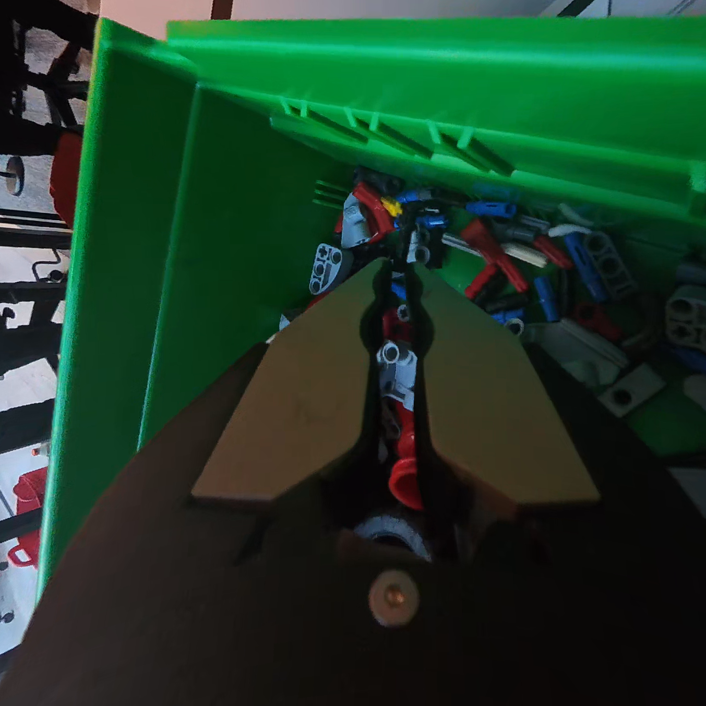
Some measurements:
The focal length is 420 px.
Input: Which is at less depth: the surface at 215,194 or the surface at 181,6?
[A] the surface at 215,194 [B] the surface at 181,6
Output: A
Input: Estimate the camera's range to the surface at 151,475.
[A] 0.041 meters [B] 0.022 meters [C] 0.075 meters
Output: C
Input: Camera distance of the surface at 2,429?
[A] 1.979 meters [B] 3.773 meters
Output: A
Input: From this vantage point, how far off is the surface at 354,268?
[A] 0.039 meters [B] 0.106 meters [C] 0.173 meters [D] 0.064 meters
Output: C
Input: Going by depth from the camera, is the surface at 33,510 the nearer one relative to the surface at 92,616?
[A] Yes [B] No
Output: B
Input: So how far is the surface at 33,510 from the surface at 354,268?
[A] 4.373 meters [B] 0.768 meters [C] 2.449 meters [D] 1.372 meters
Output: C
